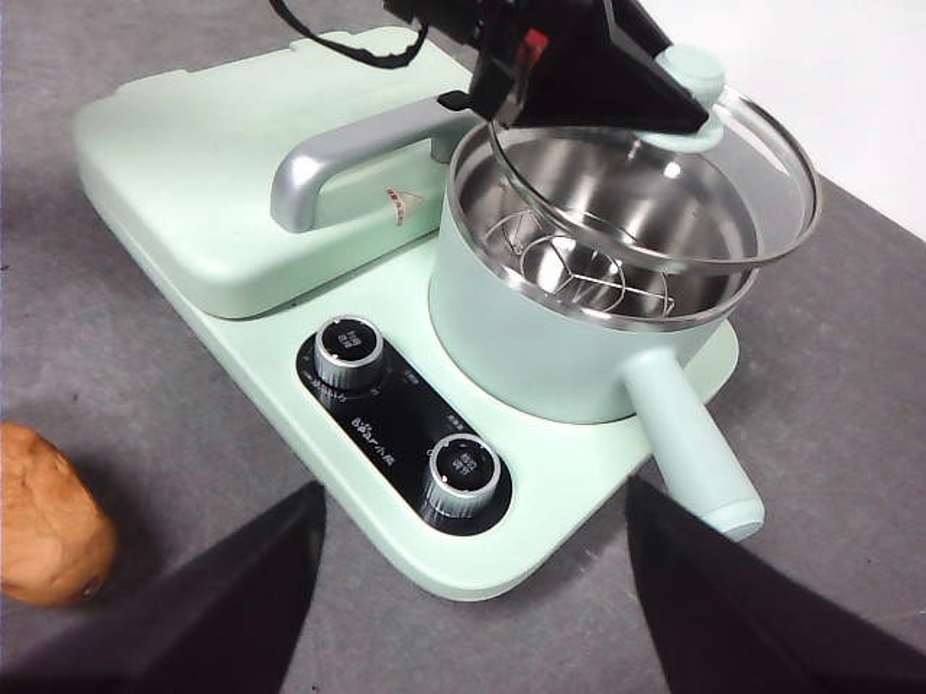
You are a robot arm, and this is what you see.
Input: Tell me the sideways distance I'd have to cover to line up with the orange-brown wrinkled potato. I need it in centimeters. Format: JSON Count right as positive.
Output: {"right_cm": -17.1}
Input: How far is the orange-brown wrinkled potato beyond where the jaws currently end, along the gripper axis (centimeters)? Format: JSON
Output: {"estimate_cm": 11.9}
